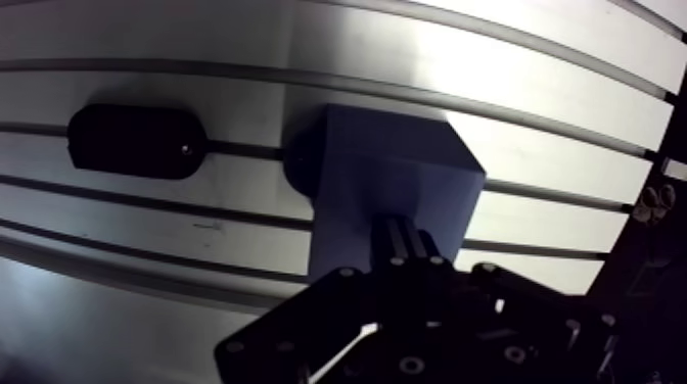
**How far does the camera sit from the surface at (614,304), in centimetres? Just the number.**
168.0

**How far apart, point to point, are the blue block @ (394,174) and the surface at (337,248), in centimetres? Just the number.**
4.6

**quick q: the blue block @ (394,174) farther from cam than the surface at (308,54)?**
no

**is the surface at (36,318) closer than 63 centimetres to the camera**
yes

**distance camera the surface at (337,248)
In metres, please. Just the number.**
0.189

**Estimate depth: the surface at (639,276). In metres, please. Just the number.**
1.589

